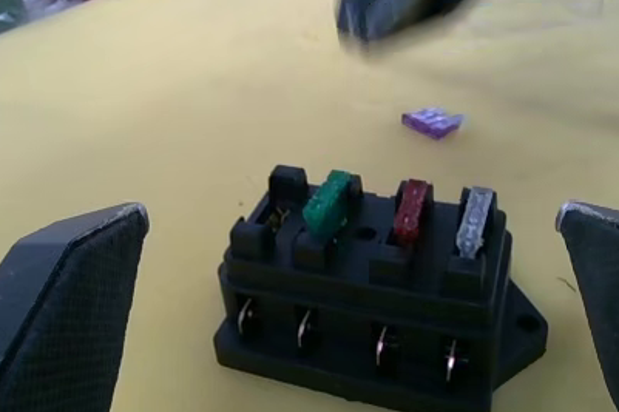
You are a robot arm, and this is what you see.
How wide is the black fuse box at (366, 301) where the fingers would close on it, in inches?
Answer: I'd estimate 2 in.
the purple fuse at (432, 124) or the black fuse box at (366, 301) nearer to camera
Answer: The black fuse box is the nearer one.
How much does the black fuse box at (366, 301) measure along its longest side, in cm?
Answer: Somewhere around 8 cm.
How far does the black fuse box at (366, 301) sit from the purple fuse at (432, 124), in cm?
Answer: Close to 12 cm.
